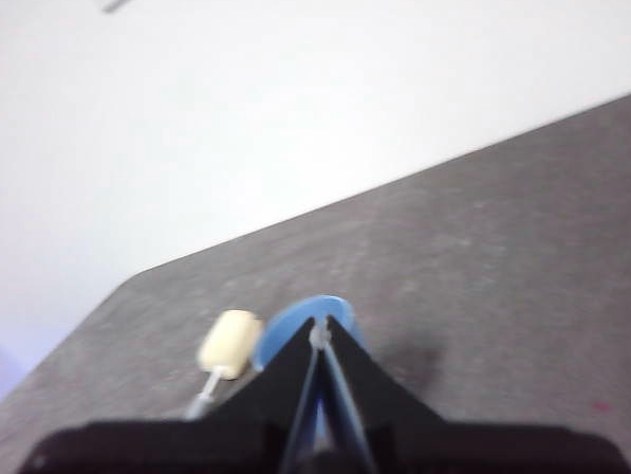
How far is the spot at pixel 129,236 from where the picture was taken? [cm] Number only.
105.1
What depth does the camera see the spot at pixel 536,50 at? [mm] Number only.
658
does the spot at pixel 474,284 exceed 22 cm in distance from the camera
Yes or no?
Yes.
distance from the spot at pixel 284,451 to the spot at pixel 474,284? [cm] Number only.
43.5
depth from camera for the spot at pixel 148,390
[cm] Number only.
62.1
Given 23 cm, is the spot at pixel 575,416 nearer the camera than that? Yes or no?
No.
